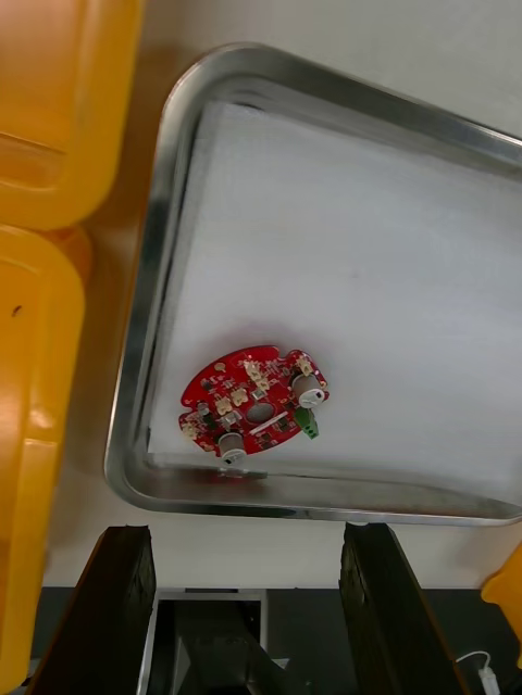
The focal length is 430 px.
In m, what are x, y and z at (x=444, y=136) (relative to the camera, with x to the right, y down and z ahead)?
(0.089, -0.093, 0.195)

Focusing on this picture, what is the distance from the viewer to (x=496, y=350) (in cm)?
28.3

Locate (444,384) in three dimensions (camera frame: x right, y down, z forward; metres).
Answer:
(0.132, 0.033, 0.291)

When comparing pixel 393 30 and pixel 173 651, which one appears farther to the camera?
pixel 173 651

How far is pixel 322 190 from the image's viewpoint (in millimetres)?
219

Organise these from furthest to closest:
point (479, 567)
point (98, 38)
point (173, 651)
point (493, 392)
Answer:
point (173, 651), point (479, 567), point (493, 392), point (98, 38)

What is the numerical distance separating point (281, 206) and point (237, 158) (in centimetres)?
3.3

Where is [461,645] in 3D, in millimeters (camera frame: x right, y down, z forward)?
(245, 358, 489)

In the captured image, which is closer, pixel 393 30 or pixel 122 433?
pixel 393 30

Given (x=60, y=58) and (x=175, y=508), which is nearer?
(x=60, y=58)

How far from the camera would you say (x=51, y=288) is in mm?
155

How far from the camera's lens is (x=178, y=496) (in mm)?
273

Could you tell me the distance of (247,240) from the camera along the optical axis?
22.5 cm

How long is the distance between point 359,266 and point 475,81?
0.342 ft

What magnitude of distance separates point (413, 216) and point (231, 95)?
0.115m

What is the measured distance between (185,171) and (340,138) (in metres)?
0.078

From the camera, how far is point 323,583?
15.52 inches

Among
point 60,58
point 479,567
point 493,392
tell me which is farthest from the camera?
point 479,567

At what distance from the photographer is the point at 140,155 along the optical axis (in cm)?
20.1

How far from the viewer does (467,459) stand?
33.0 centimetres

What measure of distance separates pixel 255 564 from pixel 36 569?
0.647ft

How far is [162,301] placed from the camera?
23.0 centimetres

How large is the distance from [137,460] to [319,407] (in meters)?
0.120
